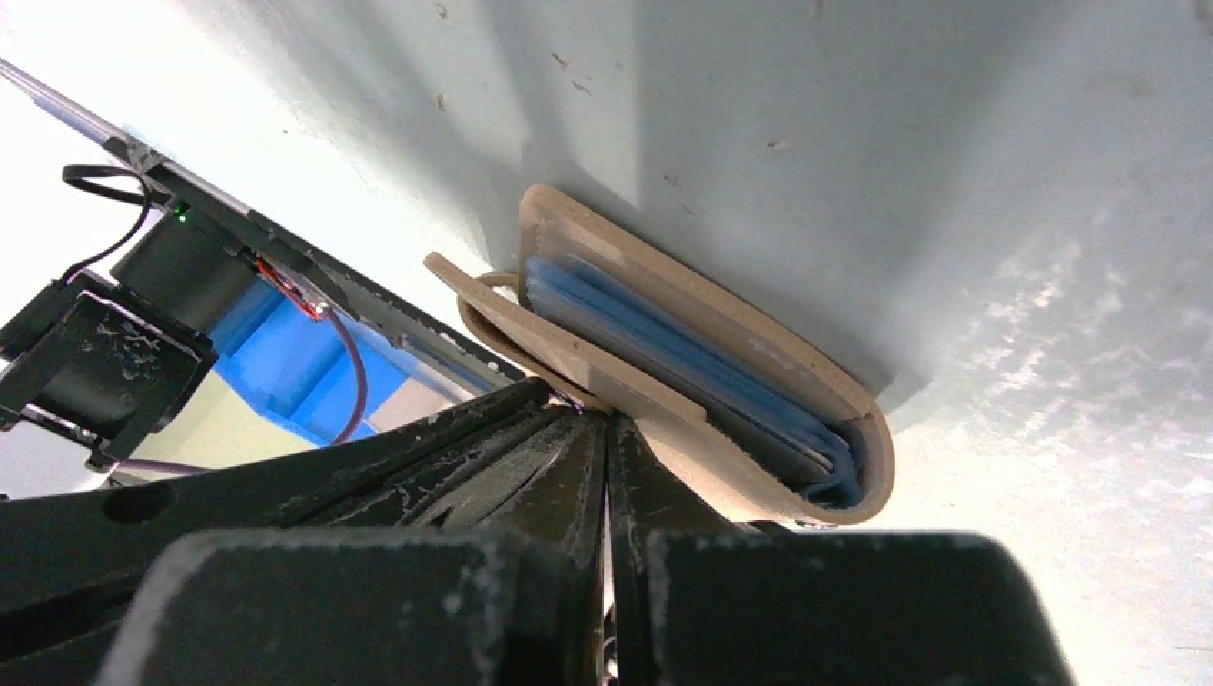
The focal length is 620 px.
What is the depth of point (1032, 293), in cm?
5.3
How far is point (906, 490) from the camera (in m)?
0.112
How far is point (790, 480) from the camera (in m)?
0.107
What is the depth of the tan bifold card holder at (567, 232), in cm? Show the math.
Physical span ~ 7.2 cm
Edge pixels: (521, 253), (878, 510)
Apparent span = sqrt((878 - 521)**2 + (510 - 253)**2) = 440 px
Depth = focal length * physical span / apparent span = 620 * 7.2 / 440 = 10.1 cm
